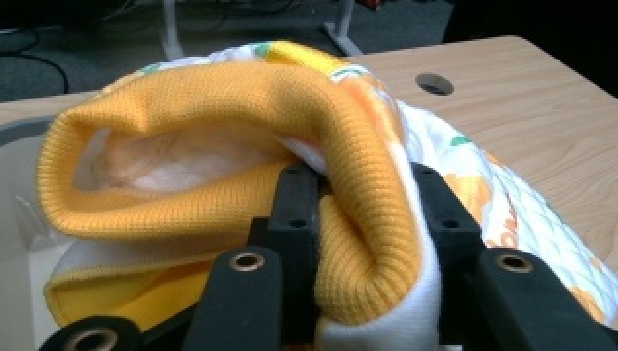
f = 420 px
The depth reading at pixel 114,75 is 4.9 feet.
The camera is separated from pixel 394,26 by 7.2 feet.
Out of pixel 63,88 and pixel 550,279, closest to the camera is pixel 550,279.
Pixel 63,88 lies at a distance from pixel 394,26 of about 5.2 feet.
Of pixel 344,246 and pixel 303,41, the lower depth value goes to pixel 344,246.
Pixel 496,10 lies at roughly 4.3 feet from the camera.
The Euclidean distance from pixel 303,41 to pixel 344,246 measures 6.3 feet.
